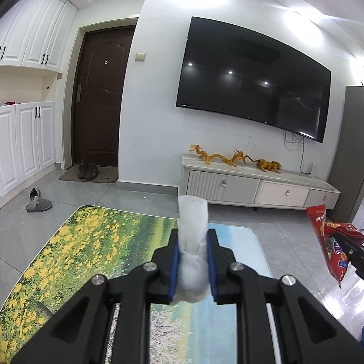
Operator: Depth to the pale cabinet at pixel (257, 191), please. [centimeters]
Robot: Approximately 134.5 cm
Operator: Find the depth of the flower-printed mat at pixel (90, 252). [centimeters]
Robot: Approximately 34.9 cm
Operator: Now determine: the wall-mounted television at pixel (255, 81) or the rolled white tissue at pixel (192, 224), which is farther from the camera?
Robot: The wall-mounted television
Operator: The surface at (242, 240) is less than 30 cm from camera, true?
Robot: No
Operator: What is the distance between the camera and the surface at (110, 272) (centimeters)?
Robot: Approximately 31.1 cm
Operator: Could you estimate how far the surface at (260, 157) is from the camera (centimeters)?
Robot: Approximately 152.1 cm
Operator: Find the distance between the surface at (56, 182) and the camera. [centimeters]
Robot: Approximately 159.8 cm
